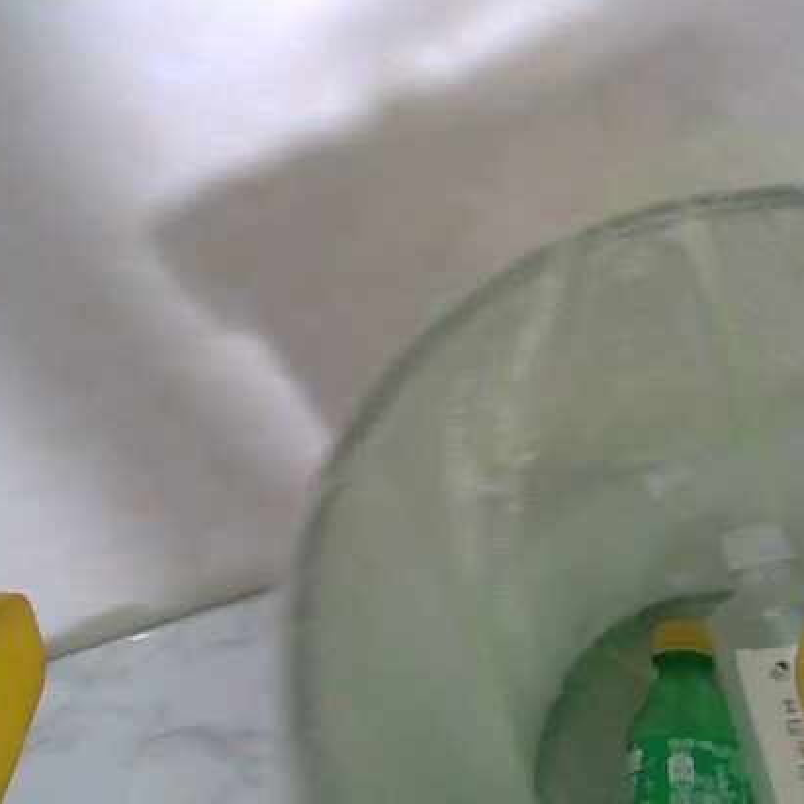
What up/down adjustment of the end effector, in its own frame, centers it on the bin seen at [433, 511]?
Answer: 89 mm down
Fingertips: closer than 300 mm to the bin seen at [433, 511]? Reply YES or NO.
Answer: YES
